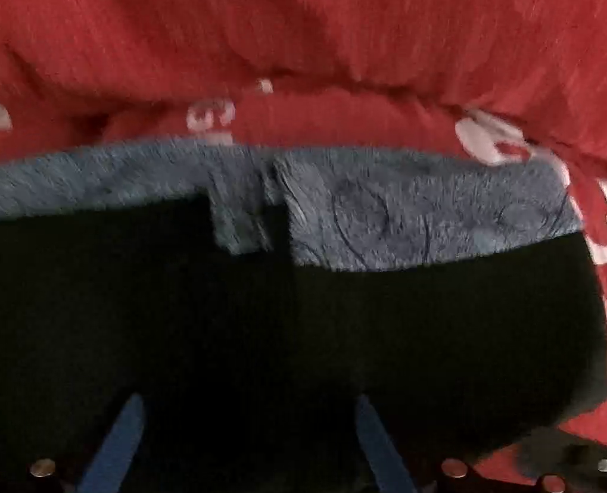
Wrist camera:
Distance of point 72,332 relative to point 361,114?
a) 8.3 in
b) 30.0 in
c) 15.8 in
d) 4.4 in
a)
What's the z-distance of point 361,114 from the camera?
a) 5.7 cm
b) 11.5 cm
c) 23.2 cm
c)
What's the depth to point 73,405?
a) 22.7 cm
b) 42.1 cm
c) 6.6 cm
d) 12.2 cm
d)
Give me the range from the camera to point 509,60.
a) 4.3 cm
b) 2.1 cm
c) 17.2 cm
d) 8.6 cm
c)
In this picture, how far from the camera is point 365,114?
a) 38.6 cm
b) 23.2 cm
b)
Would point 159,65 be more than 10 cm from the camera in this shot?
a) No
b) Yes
b)
